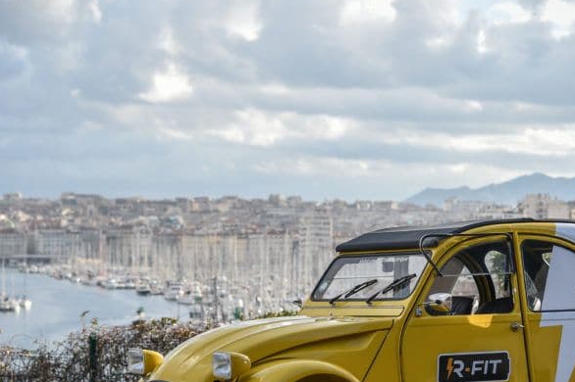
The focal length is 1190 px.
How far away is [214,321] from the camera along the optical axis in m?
18.9

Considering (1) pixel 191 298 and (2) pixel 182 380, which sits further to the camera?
(1) pixel 191 298

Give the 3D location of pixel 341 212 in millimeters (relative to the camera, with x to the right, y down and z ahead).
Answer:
(3383, 1316, 73720)

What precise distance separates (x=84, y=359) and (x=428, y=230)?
8213mm

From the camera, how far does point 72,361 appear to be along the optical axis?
16287mm

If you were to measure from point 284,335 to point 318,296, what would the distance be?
53.3 inches

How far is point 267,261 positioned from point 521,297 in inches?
2579

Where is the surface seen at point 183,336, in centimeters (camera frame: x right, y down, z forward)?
(-145, 205, 1657)

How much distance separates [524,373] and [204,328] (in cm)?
886

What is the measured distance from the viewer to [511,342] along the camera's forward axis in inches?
351

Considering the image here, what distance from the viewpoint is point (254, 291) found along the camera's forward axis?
72.0 metres

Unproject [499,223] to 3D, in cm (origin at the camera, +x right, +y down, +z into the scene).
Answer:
(166, 26, 925)

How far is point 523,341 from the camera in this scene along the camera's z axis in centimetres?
897

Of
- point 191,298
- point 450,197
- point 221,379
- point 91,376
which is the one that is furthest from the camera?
point 191,298

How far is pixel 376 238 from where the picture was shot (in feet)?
31.3

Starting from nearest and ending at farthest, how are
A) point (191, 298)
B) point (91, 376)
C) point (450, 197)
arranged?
point (91, 376) → point (450, 197) → point (191, 298)

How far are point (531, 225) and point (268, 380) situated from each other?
269 cm

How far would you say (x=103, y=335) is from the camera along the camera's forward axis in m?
16.7

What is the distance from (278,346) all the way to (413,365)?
3.33 ft

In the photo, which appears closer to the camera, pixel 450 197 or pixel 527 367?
pixel 527 367

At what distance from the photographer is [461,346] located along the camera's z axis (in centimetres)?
871

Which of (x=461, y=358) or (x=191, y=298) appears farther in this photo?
(x=191, y=298)

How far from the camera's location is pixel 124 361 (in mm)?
16399
